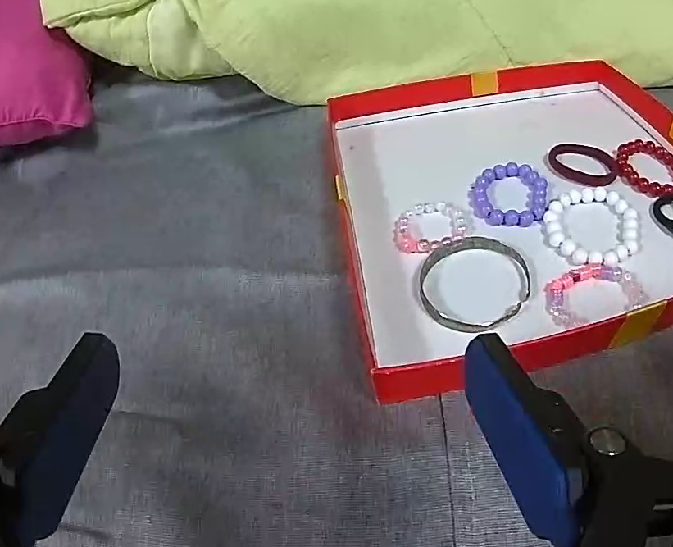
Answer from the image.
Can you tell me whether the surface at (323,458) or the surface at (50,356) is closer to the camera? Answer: surface at (323,458)
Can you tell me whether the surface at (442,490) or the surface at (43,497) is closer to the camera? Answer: surface at (43,497)
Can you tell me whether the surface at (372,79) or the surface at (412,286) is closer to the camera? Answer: surface at (412,286)
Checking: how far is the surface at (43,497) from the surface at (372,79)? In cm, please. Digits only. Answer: 43.3
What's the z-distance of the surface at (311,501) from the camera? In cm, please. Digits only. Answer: 20.6
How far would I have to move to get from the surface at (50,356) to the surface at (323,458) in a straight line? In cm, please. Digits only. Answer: 18.8
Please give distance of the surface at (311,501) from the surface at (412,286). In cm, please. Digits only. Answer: 13.1
